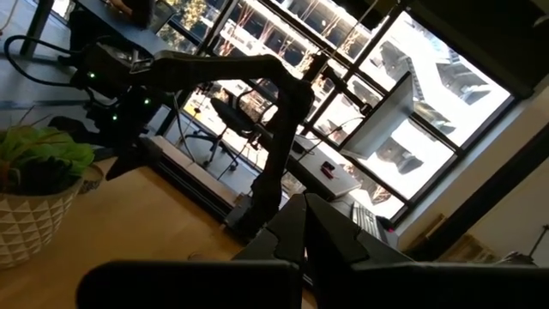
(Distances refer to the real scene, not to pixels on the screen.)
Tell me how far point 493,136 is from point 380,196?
1.32 metres

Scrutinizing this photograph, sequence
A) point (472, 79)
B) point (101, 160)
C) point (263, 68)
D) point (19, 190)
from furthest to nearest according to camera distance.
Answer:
point (472, 79)
point (101, 160)
point (263, 68)
point (19, 190)

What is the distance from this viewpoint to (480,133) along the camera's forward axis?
2860 mm

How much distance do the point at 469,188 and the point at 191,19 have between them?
366.7 cm

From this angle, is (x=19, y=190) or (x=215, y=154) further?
(x=215, y=154)

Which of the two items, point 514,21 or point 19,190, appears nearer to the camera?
point 19,190

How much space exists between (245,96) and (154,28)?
3.930ft

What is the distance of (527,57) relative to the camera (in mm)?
2458

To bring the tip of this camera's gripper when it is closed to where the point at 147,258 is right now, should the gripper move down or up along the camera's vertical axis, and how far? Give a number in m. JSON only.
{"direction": "down", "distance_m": 0.161}

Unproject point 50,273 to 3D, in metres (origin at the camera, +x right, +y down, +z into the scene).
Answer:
(-0.308, 0.157, 0.373)

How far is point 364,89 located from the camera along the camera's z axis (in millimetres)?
3148

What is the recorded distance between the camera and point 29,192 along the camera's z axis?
31.1 cm

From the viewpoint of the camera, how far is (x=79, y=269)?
399 mm

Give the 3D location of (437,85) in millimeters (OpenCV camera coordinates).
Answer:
(1698, -763, 2925)

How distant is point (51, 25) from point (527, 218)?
5.32m

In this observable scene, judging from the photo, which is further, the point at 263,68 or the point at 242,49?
the point at 242,49

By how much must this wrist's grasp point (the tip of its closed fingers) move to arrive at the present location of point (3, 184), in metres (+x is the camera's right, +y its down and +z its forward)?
(-0.301, 0.009, 0.182)

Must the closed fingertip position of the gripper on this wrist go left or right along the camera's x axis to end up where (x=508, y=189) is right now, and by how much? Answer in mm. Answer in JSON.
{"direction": "right", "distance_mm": 463}

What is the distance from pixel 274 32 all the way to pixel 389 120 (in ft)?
8.12

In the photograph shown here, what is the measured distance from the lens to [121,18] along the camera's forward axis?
233.2 cm

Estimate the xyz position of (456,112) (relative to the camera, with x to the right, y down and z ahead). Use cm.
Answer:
(191.5, -48.3, 293.3)

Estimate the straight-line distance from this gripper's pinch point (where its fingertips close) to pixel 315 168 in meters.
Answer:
1.09

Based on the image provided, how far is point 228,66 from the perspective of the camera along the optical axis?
1.629 feet

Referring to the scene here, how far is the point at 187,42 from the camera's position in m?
3.45

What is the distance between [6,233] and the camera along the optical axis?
0.31m

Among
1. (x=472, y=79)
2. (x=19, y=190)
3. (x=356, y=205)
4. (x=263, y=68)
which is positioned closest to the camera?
(x=19, y=190)

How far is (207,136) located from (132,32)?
1289 millimetres
